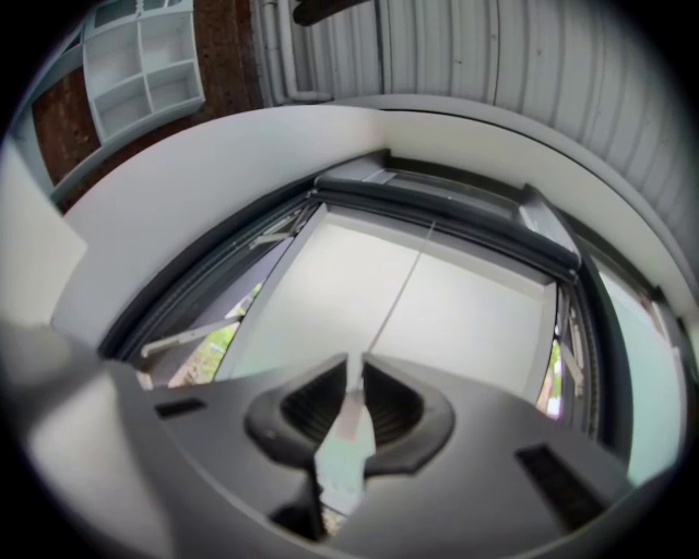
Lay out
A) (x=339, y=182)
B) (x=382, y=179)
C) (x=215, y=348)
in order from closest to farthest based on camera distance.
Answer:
(x=339, y=182), (x=382, y=179), (x=215, y=348)

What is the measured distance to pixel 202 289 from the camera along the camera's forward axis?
323 millimetres

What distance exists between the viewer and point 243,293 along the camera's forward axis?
481 millimetres

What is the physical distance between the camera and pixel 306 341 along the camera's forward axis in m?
0.42

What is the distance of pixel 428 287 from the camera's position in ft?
1.33

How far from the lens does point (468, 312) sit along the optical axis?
0.35 m

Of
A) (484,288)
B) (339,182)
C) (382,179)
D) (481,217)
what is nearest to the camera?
(481,217)

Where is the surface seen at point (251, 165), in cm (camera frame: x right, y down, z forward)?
(-28.0, -30.4, 36.5)

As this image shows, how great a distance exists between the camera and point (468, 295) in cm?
37.0

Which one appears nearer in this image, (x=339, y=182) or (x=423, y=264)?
(x=423, y=264)

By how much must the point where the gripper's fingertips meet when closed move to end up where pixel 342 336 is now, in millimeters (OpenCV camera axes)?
(-20, 106, 299)

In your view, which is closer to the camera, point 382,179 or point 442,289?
point 442,289

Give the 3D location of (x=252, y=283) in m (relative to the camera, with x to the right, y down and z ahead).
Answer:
(-0.336, 0.029, 0.503)

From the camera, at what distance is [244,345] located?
455mm

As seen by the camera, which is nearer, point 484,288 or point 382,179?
point 484,288

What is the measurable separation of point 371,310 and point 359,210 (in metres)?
0.31

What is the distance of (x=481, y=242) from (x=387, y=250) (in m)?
0.26

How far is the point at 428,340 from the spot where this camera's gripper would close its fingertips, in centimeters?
32.6

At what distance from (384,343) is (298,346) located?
0.23 metres

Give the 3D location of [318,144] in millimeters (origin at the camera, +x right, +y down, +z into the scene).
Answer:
(-130, -494, 522)

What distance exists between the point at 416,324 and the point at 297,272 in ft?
1.27

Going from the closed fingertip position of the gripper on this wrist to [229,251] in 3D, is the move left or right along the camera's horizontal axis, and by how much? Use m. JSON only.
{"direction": "left", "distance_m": 0.291}

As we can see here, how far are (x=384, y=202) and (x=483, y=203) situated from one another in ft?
2.36

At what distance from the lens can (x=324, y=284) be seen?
48.0 cm

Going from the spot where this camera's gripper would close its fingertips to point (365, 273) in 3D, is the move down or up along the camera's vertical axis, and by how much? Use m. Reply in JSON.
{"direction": "up", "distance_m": 0.057}

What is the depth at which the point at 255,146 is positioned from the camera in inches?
13.56

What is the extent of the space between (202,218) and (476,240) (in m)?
0.69
